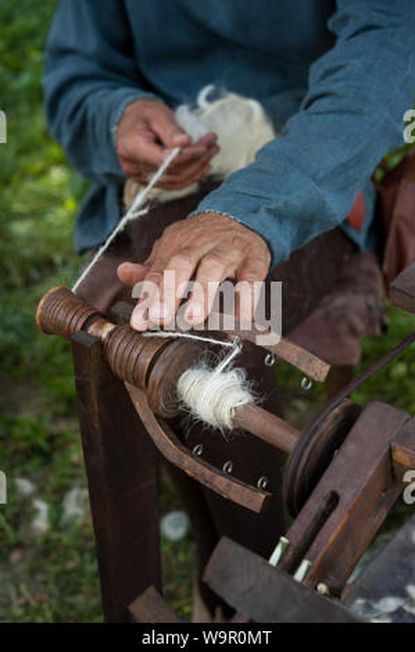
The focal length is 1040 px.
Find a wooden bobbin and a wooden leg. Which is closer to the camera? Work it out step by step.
Wooden bobbin: at (124, 348), depth ~ 93.7 cm
Wooden leg: at (117, 483), depth ~ 104.4 cm
Comparison: 93.7 < 104.4
Answer: wooden bobbin
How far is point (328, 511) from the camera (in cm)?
87.8
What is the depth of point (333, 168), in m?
1.09
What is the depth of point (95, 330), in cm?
96.3
